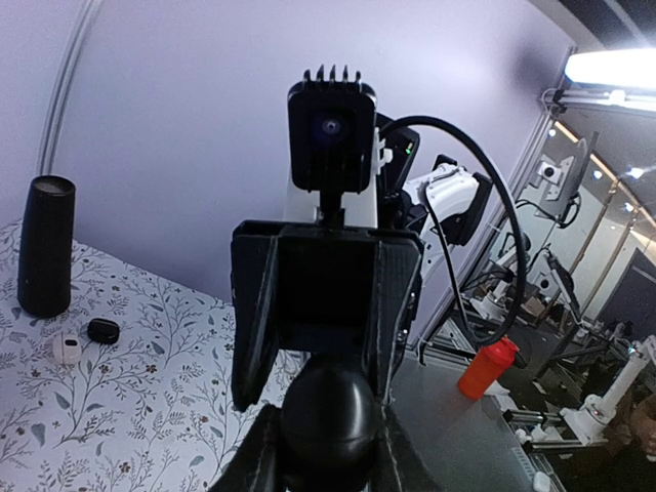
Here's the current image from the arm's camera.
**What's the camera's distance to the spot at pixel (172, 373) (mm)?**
The camera is separated from the spot at pixel (172, 373) by 480 mm.

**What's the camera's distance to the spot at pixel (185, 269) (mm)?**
The camera is separated from the spot at pixel (185, 269) by 741 mm.

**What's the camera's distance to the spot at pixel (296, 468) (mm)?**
The camera is separated from the spot at pixel (296, 468) by 68 mm.

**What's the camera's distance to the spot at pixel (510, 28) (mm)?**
The camera is separated from the spot at pixel (510, 28) by 604 mm.

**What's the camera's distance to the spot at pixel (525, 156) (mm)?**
The camera is separated from the spot at pixel (525, 156) by 708 mm.

